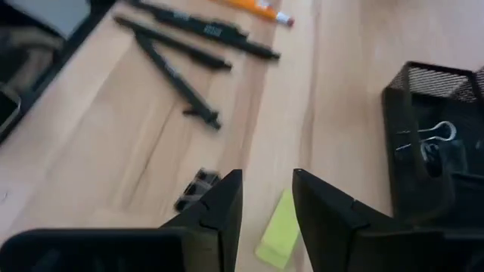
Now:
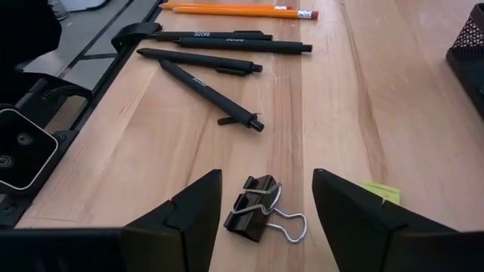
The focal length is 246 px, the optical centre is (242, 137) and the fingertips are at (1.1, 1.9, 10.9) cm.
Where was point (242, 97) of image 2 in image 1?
[208, 90]
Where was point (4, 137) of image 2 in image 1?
out of view
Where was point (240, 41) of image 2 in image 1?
[217, 32]
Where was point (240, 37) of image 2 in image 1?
[218, 27]
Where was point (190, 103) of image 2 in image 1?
[160, 85]
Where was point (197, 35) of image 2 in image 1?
[176, 17]
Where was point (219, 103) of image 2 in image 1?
[186, 95]
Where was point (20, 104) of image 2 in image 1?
out of view
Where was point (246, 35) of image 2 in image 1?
[225, 26]
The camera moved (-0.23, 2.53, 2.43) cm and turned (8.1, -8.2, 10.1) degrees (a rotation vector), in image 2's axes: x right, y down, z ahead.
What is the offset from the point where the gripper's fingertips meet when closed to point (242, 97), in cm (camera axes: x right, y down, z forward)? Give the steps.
In image 1: (208, 90)
Lens distortion: small
Without the rotation = (208, 90) rotated by (-8.1, 8.2, -10.1) degrees = (239, 129)
Parallax in y = 129 - 97 = 32 px
Pixels from centre = 129 - 137 = -8 px
Depth = (focal length * move down - pixels from centre * move ahead) / parallax = (246 * 2.53 - (-8) * 2.43) / 32 = (622.38 - (-19.44)) / 32 = 641.82 / 32 = 20.1 cm
Right of the camera = (x - centre x) * depth / focal length = (242 - 242) * 20.1 / 246 = 0.0 cm
Down from the camera = (y - centre y) * depth / focal length = (97 - 137) * 20.1 / 246 = -3.3 cm
From the fingertips = (right, down, depth) - fingertips = (0.0, -3.3, 20.1) - (1.1, 1.9, 10.9) = (-1.1, -5.2, 9.2) cm
Is that point where the fingertips would close? no
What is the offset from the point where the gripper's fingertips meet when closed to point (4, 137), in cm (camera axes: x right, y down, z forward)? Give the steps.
In image 1: out of view, so can't triangulate
Depth by eye: about 15.3 cm
Right of the camera: about -15.0 cm
Down from the camera: about 0.0 cm
From the fingertips = (right, down, depth) - fingertips = (-15.0, 0.0, 15.3) - (1.1, 1.9, 10.9) = (-16.1, -1.9, 4.4) cm
Is that point where the fingertips would close? no
